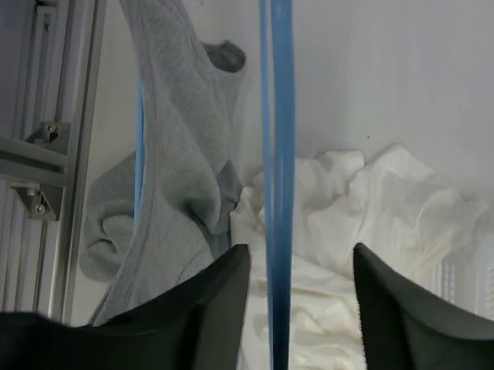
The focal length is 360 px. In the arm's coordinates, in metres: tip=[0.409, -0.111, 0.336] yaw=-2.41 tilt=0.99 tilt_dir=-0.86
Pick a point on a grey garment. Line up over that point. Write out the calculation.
Grey garment: pixel (191, 186)
Where the gripper would land: (297, 251)
Gap right in the image ≈ -0.081 m
Gap up in the image ≈ 0.050 m
Image right, in the arm's axes = (cos(yaw), sin(yaw)) = (cos(-2.41), sin(-2.41)) = (-0.744, -0.668)
Image up, in the arm's axes = (-sin(yaw), cos(yaw)) = (0.668, -0.744)
Move = gap right · image right + gap up · image up = -0.081 · (-0.744, -0.668) + 0.050 · (0.668, -0.744) = (0.094, 0.017) m
Goal = tip + move = (0.409, -0.111) + (0.094, 0.017) = (0.503, -0.094) m
Length of the move = √(0.094² + 0.017²) = 0.096 m
Lined up before the move (within 0.02 m)? 0.096 ≥ 0.02, so no
